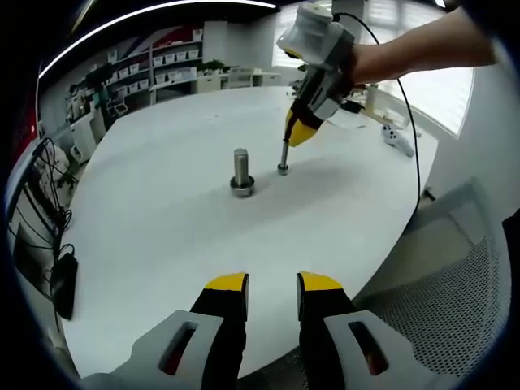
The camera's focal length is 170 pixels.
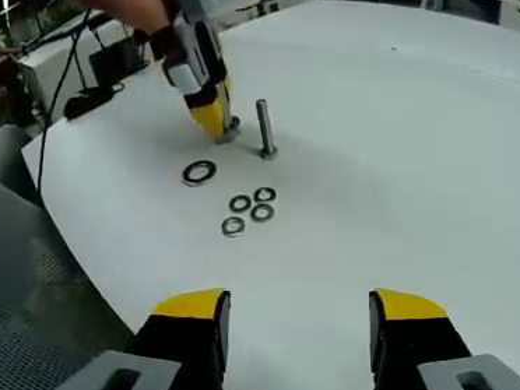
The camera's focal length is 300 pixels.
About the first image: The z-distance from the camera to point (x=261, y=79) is 2.49 metres.
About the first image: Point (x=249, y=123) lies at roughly 0.47 metres from the camera.
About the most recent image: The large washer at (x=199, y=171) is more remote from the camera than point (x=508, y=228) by 0.12 metres.
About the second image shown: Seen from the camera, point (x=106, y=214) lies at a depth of 0.27 metres.
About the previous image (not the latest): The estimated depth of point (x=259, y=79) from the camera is 2.52 metres.
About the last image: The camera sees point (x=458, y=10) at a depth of 2.98 metres.
